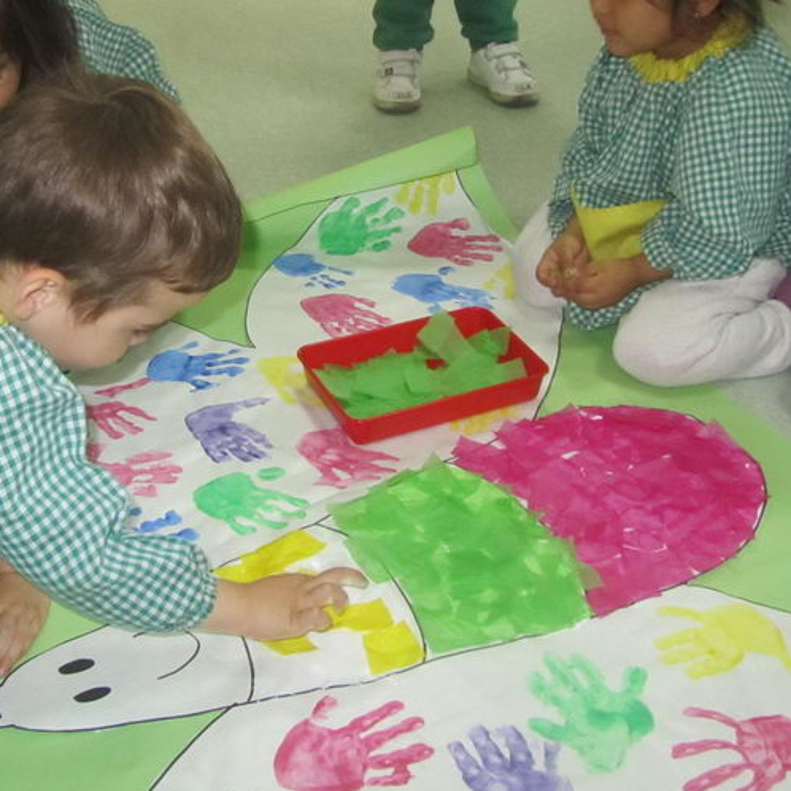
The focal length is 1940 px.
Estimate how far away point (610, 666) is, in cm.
173.6
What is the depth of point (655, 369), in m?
2.071
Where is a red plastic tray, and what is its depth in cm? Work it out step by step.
Location: (407, 343)
Endpoints: (312, 380), (545, 370)
Size in the image = sqrt((545 - 312)^2 + (380 - 370)^2) = 233 px
Physical size ≈ 25.0 cm
Depth = focal length * physical size / size in the image = 1940 * 25.0 / 233 = 208.2 cm
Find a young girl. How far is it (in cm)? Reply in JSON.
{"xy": [688, 126], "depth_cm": 204.3}
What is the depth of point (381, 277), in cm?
229.5
